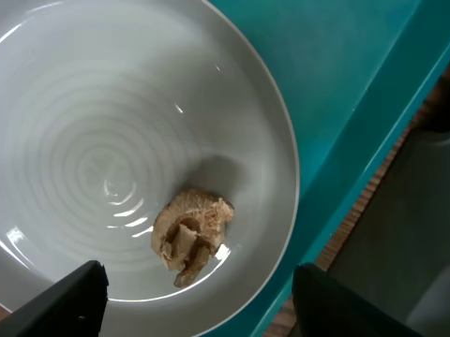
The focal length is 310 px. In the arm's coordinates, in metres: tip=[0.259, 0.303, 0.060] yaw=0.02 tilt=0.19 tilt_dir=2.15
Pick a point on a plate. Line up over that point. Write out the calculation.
Plate: pixel (92, 104)
Spot straight below the gripper: (209, 218)
Gap right in the picture ≈ -0.059 m
Gap up in the picture ≈ 0.049 m
Picture right, in the arm's axes = (cos(yaw), sin(yaw)) = (cos(0.02), sin(0.02)) = (1.000, 0.020)
Picture up, in the arm's axes = (-sin(yaw), cos(yaw)) = (-0.020, 1.000)
Move = gap right × picture right + gap up × picture up = -0.059 × (1.000, 0.020) + 0.049 × (-0.020, 1.000) = (-0.060, 0.048) m
New position = tip + move = (0.259, 0.303) + (-0.060, 0.048) = (0.199, 0.351) m
Distance to move = √((-0.060)² + 0.048²) = 0.077 m
Lined up already (within 0.02 m)? 0.077 ≥ 0.02, so no
